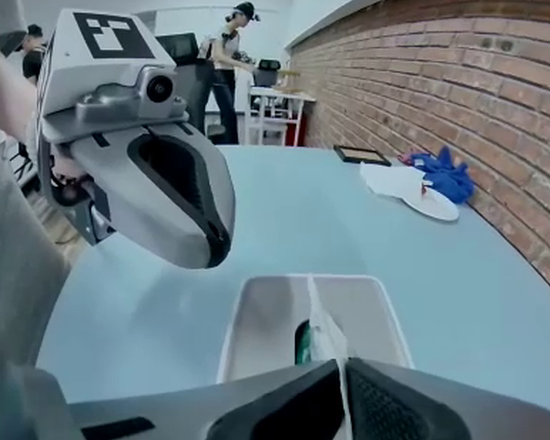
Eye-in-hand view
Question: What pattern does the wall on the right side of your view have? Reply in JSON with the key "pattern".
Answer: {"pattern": "brick"}

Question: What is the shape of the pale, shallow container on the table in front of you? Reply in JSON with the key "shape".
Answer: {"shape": "rectangular with rounded corners"}

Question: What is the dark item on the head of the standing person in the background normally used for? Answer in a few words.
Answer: Covering and shading the head

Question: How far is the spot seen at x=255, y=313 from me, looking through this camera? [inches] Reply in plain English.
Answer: Estimated at 6 inches.

